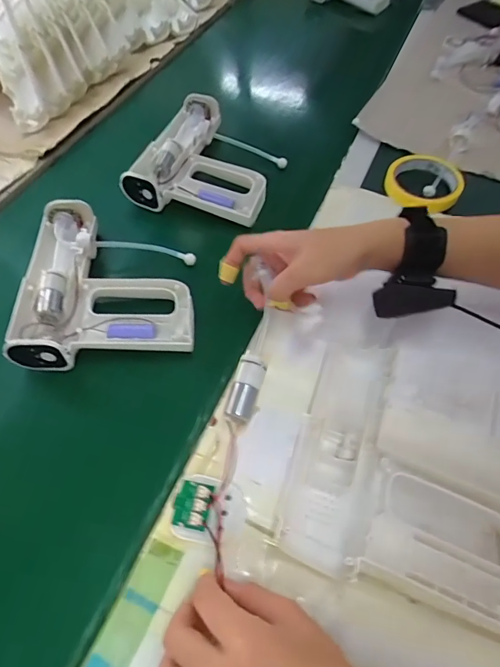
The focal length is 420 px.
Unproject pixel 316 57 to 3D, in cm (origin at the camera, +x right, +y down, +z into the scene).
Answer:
(17.8, -73.4, 112.4)

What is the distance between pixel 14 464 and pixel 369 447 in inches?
23.42

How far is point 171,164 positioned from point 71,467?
0.514m

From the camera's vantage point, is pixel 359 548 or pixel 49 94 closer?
pixel 359 548

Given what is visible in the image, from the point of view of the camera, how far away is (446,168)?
1.804 feet

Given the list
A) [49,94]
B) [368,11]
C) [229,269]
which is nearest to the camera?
[229,269]

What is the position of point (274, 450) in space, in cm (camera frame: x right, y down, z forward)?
(2.1, 10.1, 36.7)

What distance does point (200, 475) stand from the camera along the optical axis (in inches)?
13.90

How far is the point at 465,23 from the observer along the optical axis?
767mm

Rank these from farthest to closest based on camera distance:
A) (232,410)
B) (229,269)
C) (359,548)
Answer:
(229,269) > (232,410) > (359,548)

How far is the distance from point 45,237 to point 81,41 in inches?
18.32

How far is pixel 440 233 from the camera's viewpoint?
1.162ft

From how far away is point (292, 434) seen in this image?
1.215 feet

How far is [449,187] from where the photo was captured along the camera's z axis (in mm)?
551

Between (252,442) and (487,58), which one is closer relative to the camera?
(252,442)

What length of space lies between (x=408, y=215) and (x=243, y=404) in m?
0.217

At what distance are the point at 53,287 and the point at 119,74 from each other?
1.744 ft

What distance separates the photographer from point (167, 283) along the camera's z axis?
46.2 centimetres

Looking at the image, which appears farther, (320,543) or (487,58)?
(487,58)

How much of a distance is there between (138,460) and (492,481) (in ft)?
1.885

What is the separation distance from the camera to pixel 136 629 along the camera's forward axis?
11.64 inches

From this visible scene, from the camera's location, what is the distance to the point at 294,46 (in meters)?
1.068

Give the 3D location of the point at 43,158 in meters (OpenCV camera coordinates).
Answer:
(-0.310, -0.262, 0.635)
